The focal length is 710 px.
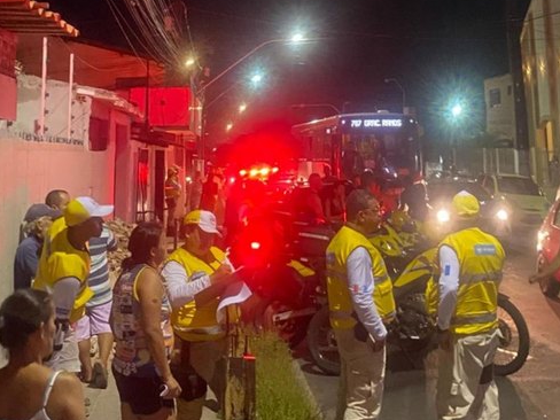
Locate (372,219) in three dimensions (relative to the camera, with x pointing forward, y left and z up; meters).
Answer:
(4.90, -0.64, -0.07)

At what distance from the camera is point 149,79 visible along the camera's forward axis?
861 inches

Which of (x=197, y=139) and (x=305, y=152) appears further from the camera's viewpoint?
(x=197, y=139)

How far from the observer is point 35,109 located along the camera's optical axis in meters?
13.9

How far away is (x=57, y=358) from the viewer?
4824mm

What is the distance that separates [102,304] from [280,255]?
9.90 feet

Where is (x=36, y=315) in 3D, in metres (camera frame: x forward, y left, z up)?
(2.48, 0.85, -0.37)

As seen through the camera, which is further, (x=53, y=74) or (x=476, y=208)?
(x=53, y=74)

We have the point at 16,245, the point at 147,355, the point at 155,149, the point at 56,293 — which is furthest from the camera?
the point at 155,149

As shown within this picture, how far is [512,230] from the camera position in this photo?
70.3 ft

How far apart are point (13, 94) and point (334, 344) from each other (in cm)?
403

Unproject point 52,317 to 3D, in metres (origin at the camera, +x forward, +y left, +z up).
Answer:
(2.58, 0.83, -0.39)

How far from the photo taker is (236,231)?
38.4 feet

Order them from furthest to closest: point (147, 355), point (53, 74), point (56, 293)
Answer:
point (53, 74)
point (56, 293)
point (147, 355)

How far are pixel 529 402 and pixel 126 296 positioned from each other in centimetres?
419

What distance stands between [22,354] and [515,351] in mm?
6287

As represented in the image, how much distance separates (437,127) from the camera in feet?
165

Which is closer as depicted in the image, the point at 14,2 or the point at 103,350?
the point at 14,2

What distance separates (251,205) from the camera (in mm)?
11890

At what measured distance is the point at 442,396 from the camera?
15.4ft

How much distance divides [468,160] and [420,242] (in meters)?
38.2

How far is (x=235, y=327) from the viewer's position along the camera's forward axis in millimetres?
4527

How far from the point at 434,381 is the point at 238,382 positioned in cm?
435
